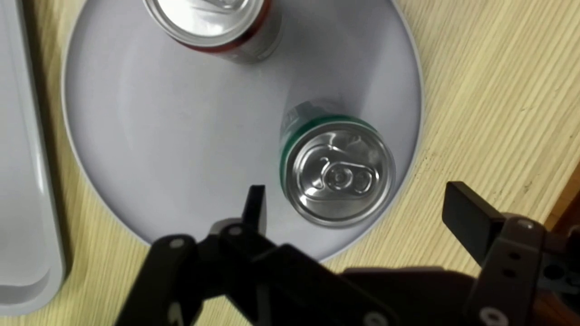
(1) Find the real distance, not the image one, between the spot at pixel (209, 219) and the spot at pixel (124, 103). (in inches) Roughly is fine. Digits only.
Solution: 4
(2) Find the real distance, not the image one, between the spot at pixel (249, 231) and the spot at pixel (369, 175). (in inches) Roughly is fine. Digits only.
Solution: 3
(3) Find the real distance, not the image one, between the spot at pixel (559, 242) and the spot at pixel (422, 32). (in inches) Roughly is fine. Digits only.
Solution: 7
